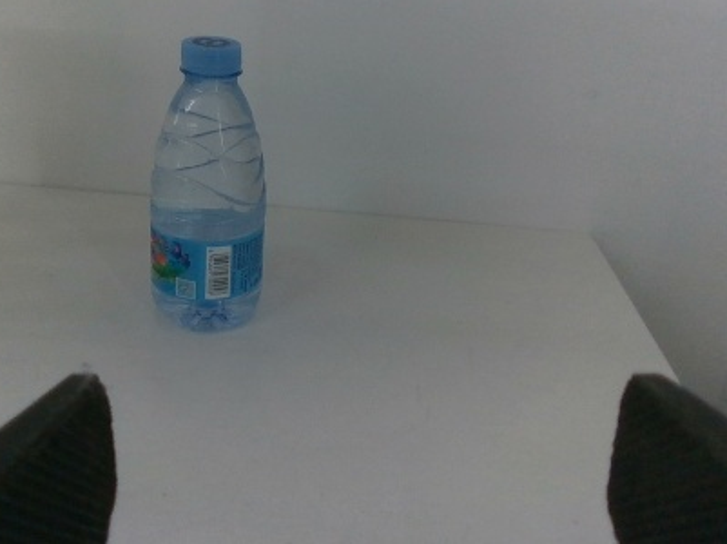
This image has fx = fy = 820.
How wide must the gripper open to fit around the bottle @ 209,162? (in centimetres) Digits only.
6.2
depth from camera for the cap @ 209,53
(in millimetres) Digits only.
423
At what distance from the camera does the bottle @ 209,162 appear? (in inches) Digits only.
17.3
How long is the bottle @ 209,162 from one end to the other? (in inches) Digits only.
6.6
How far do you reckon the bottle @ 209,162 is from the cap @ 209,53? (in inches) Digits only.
2.3
